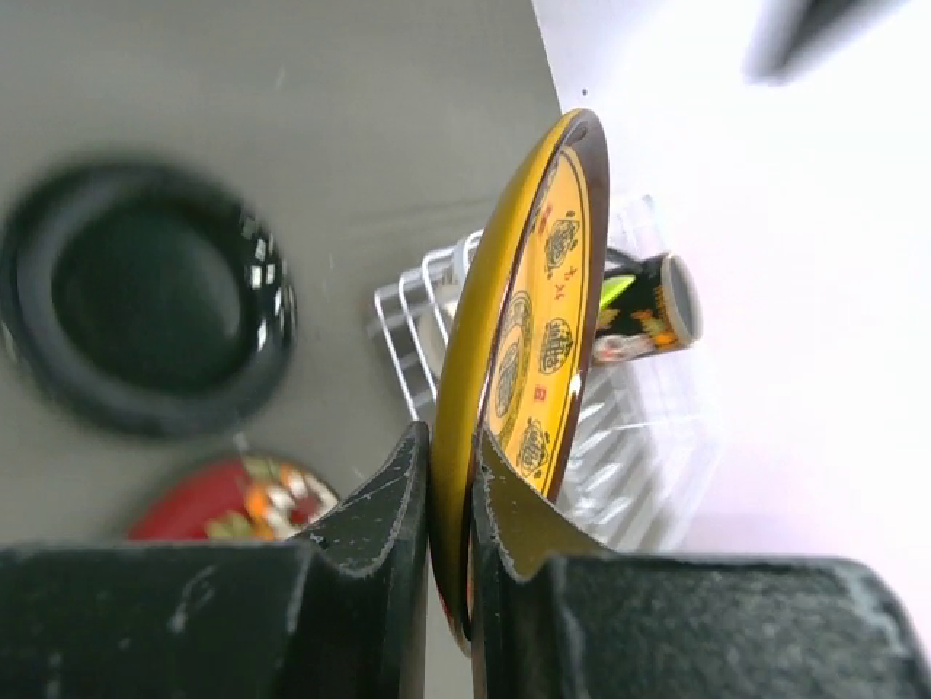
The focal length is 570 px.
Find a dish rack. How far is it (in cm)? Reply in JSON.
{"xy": [645, 444], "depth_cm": 77.9}
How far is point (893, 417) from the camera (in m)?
0.640
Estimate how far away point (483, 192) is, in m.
0.572
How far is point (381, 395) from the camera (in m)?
0.417
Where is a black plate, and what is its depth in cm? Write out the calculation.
Location: (147, 297)
Opposite edges: (147, 163), (147, 433)
Size in pixels = 433 − 163 = 270 px
Physical size ≈ 14.1 cm
Depth = focal length × physical size ÷ size in pixels = 570 × 14.1 ÷ 270 = 29.8 cm
